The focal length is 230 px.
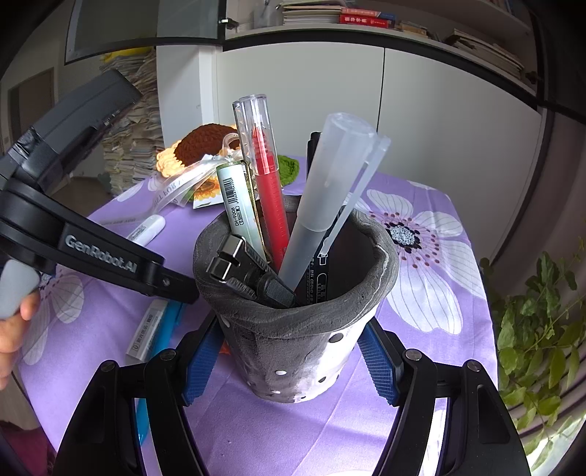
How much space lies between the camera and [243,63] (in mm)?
505

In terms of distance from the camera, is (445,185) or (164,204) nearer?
(164,204)

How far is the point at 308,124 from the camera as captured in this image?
580 mm

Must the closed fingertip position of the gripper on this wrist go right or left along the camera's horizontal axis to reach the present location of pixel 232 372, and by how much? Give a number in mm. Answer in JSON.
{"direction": "left", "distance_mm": 40}

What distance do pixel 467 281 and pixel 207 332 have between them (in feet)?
0.818

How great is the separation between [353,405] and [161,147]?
113.9cm

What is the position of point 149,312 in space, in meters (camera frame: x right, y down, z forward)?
(-0.110, 0.048, 0.147)

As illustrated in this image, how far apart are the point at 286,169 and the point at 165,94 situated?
67.5 cm

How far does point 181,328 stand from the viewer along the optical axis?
0.491 feet

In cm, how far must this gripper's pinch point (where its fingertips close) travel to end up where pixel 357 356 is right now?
5.8

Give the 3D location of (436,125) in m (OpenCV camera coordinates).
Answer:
(0.386, -0.333, 0.441)

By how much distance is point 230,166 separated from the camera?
2.89 inches

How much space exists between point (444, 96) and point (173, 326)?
2.313 feet

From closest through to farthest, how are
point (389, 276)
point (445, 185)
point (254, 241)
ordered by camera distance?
point (389, 276) → point (254, 241) → point (445, 185)

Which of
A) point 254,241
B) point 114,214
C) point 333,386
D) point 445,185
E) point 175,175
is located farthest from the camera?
point 445,185

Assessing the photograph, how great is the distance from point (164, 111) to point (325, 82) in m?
0.588

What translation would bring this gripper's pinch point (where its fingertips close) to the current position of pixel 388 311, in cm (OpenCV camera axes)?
(7.8, 1.3, 4.0)

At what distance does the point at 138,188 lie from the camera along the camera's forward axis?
349mm

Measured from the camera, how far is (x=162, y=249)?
0.218m

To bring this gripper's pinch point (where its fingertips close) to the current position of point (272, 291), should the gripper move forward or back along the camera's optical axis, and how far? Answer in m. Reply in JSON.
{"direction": "back", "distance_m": 0.045}

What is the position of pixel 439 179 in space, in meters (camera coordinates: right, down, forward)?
(0.427, -0.205, 0.529)

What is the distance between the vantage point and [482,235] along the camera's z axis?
55.3 cm

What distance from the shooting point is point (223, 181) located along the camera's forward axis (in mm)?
75

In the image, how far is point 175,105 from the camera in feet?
1.978

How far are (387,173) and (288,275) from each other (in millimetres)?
616

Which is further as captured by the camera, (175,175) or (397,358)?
(175,175)

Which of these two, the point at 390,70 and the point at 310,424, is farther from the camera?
the point at 390,70
